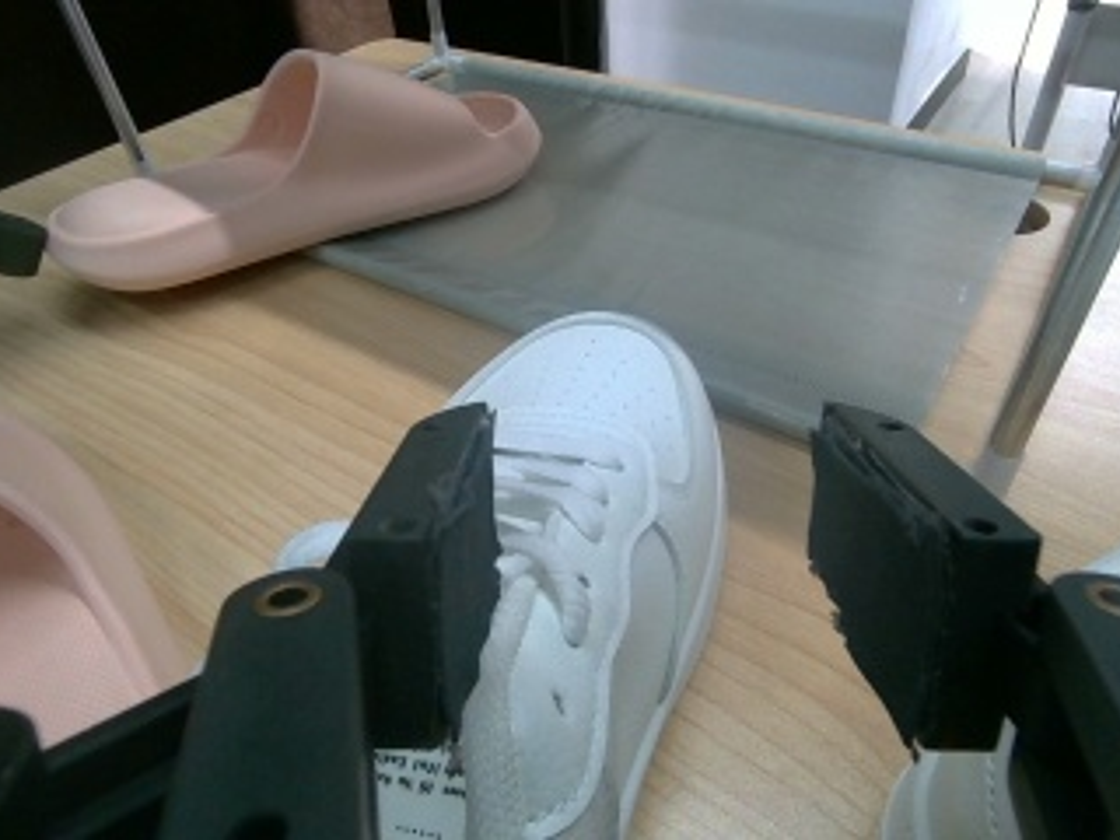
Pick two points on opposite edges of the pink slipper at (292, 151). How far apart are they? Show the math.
True span: about 24.3 cm
Endpoints: (51, 218), (500, 94)
Span in pixels = sqrt((500 - 51)^2 + (218 - 94)^2) = 466 px
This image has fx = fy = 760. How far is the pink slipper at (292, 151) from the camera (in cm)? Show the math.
Distance = focal length * true span / span in pixels = 760 * 24.3 / 466 = 39.6 cm
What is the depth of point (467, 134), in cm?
41.6
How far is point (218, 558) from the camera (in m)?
0.260
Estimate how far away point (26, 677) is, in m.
0.230
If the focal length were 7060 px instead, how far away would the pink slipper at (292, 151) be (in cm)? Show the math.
Distance = focal length * true span / span in pixels = 7060 * 24.3 / 466 = 368.2 cm
